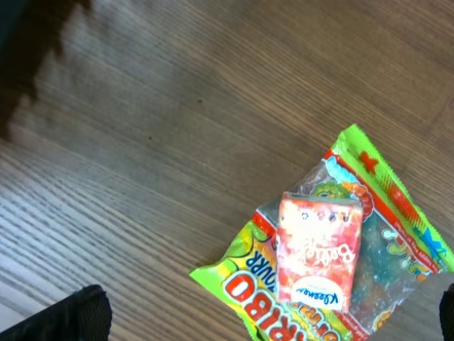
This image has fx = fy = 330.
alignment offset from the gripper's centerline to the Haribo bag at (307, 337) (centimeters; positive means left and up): -2.3, -13.9
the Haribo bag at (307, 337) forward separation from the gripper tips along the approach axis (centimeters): 10.2
